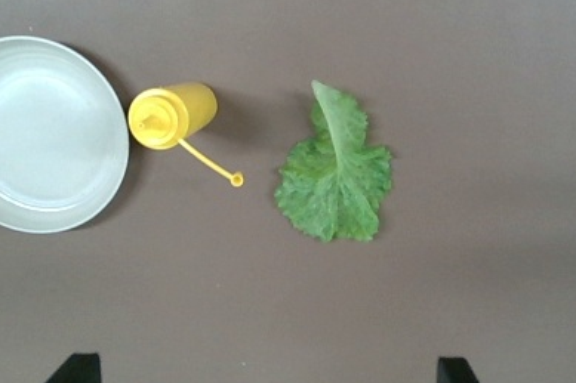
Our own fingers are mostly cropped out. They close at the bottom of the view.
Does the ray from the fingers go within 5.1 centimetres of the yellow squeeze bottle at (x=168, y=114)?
no
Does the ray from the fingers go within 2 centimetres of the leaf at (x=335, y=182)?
no
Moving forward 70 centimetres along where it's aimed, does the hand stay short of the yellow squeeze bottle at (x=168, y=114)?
no
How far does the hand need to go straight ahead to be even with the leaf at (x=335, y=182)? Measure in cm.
41.1
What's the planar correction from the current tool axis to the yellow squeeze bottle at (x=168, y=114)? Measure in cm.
left by 9.4, then up by 6.4
